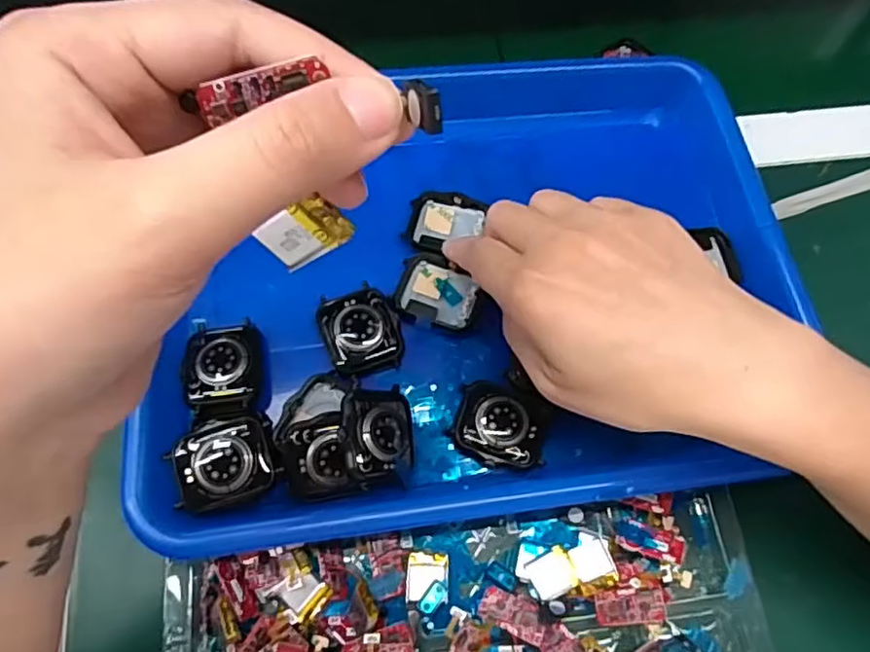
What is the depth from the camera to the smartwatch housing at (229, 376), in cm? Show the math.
Edges: (223, 328), (223, 416)
True size parallel to the image plane ≈ 4.2 cm
Size in the image = 416 - 328 = 88 px
Focal length ≈ 620 px
Depth = focal length × true size / size in the image = 620 × 4.2 / 88 = 29.6 cm
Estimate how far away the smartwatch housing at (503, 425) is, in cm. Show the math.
Edges: (452, 426), (545, 426)
True size parallel to the image plane ≈ 4.4 cm
Size in the image = 545 - 452 = 93 px
Depth = focal length × true size / size in the image = 620 × 4.4 / 93 = 29.3 cm
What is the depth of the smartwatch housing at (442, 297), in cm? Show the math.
Edges: (400, 279), (477, 305)
True size parallel to the image plane ≈ 4.2 cm
Size in the image = √((477 - 400)² + (305 - 279)²) = 81 px
Depth = focal length × true size / size in the image = 620 × 4.2 / 81 = 32.1 cm
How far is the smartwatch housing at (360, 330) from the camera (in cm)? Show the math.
Edges: (347, 293), (373, 372)
True size parallel to the image plane ≈ 4.1 cm
Size in the image = √((373 - 347)² + (372 - 293)²) = 83 px
Depth = focal length × true size / size in the image = 620 × 4.1 / 83 = 30.6 cm
